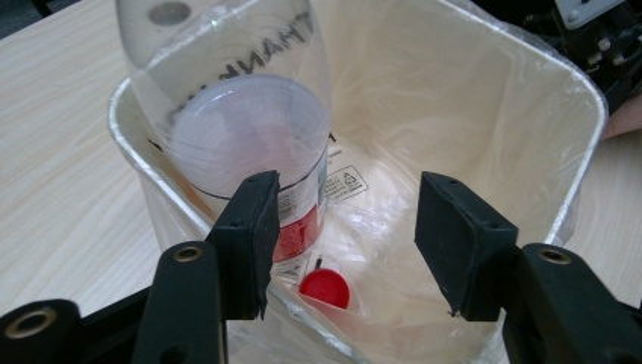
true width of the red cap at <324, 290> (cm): 2.0
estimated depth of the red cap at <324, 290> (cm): 21.6
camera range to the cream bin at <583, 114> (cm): 13.9
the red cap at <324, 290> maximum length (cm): 3.0
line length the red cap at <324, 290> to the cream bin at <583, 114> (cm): 16.7
